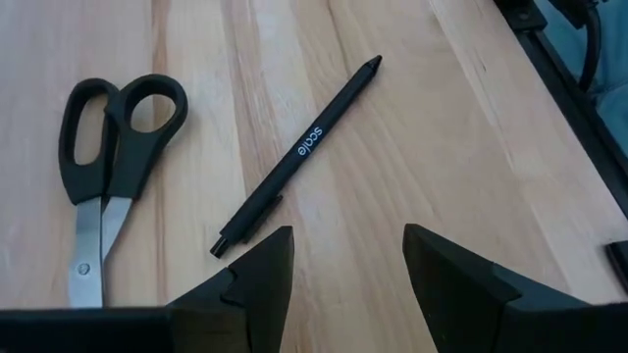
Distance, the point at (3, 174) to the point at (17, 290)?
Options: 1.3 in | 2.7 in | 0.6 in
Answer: 2.7 in
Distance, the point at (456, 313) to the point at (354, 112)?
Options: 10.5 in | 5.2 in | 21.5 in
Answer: 5.2 in
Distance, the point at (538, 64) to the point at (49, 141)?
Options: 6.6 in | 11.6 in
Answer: 11.6 in
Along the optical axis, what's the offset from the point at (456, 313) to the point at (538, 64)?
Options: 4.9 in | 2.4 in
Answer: 4.9 in
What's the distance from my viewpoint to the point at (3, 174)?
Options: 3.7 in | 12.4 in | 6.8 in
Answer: 6.8 in
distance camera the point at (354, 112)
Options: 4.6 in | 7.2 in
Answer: 7.2 in
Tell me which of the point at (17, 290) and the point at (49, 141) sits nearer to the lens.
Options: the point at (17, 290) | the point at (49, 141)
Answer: the point at (17, 290)
